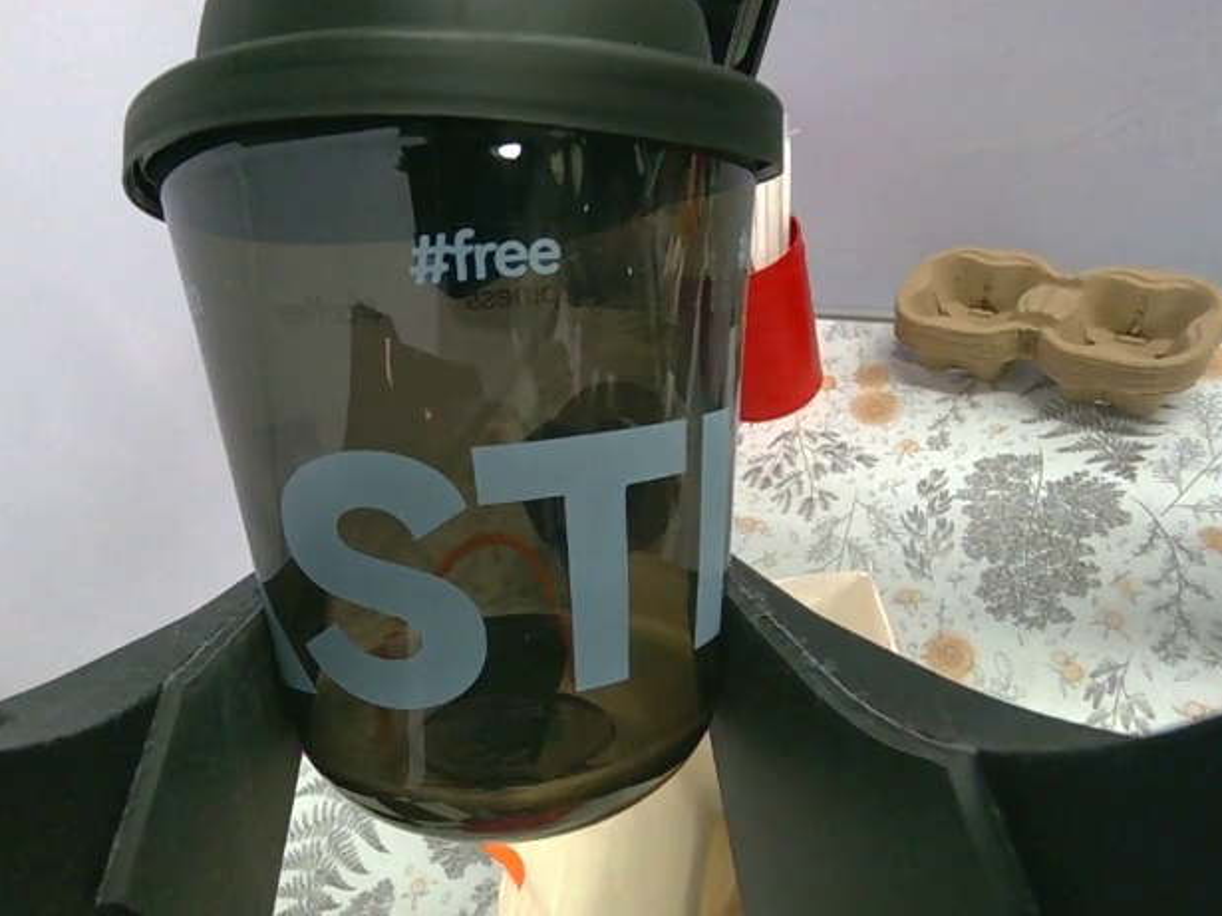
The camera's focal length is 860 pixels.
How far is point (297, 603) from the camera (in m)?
0.106
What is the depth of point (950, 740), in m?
0.064
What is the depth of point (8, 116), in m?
0.495
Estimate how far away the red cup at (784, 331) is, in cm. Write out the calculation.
Physical span ≈ 16.8 cm
Endpoints: (779, 416), (793, 218)
Span in pixels = √((793 - 779)² + (416 - 218)²) = 198 px
Distance from the camera = focal length × physical span / span in pixels = 860 × 16.8 / 198 = 73.0 cm
